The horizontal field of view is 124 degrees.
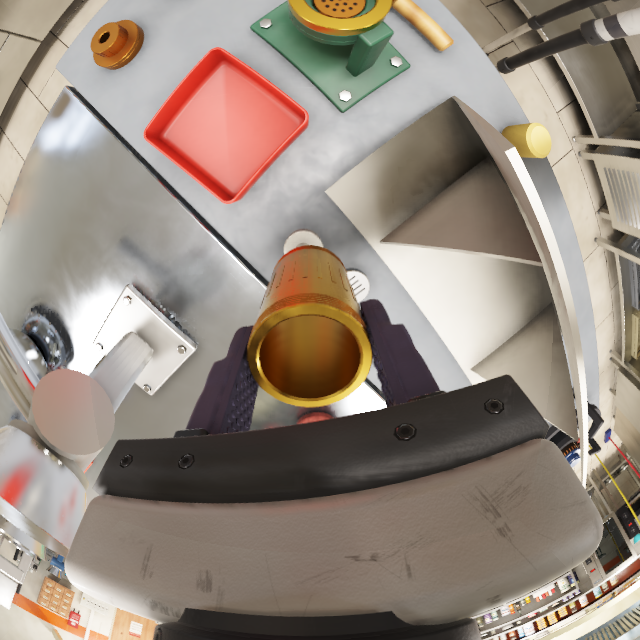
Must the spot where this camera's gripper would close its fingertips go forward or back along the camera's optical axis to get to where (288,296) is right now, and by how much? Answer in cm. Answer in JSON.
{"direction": "back", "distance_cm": 3.0}

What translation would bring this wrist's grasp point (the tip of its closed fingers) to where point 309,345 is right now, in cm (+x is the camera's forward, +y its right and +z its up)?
(2.6, -0.1, -1.0)

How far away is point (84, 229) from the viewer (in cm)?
29.5

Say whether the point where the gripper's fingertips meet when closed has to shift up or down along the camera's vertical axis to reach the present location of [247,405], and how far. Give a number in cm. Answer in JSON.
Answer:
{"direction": "down", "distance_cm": 3.0}

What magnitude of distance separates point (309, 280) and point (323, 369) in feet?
0.160

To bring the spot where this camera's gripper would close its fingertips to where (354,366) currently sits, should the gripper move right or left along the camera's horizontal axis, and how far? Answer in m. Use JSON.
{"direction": "right", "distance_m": 0.021}

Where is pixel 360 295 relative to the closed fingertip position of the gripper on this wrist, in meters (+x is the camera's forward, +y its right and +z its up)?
(0.192, 0.053, 0.034)

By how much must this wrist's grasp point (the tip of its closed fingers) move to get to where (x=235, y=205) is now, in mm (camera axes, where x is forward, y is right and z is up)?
(149, -88, 131)

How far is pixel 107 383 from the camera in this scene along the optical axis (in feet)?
0.879

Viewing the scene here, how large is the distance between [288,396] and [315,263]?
7.3 cm

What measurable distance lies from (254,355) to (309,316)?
0.093 metres

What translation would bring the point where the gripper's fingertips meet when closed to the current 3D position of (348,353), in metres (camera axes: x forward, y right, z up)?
(-0.003, 0.020, -0.012)

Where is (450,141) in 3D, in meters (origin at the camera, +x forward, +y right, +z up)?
(0.269, 0.147, 0.201)

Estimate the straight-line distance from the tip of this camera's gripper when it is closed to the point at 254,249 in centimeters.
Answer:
20.6

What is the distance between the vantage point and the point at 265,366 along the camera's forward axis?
0.135 metres

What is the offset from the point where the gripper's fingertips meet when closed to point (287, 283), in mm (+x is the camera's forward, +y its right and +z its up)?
(-14, -10, 22)

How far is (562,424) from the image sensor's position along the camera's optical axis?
249 millimetres

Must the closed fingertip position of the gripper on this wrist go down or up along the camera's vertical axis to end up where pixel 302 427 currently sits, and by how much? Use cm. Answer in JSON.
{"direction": "down", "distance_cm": 1.9}

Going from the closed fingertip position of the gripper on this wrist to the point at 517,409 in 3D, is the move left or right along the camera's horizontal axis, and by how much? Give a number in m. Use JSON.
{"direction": "right", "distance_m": 0.047}

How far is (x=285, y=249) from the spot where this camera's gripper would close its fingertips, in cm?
18.0
